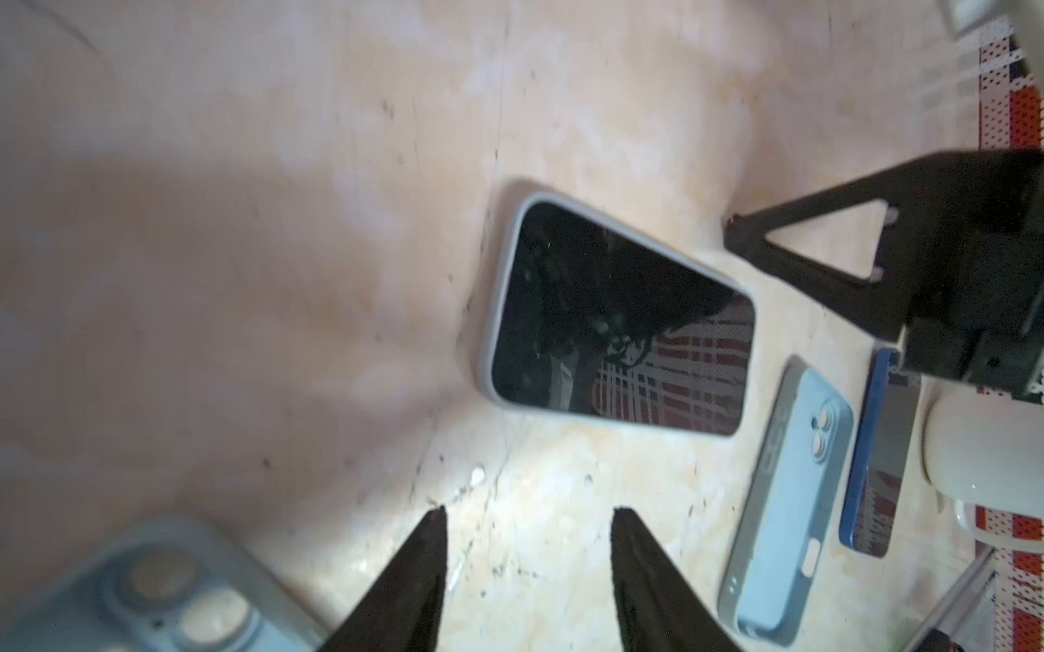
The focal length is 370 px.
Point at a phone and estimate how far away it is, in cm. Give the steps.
Position in the image: (621, 331)
Endpoints: (604, 418), (639, 233)
Apparent size = √((639 − 604)² + (418 − 233)²) = 188 px
Real size ≈ 7.5 cm
Depth = focal length × real size ÷ apparent size = 370 × 7.5 ÷ 188 = 14.8 cm
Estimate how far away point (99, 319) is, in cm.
8.7
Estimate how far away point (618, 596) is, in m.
0.089
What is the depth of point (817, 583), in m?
0.255
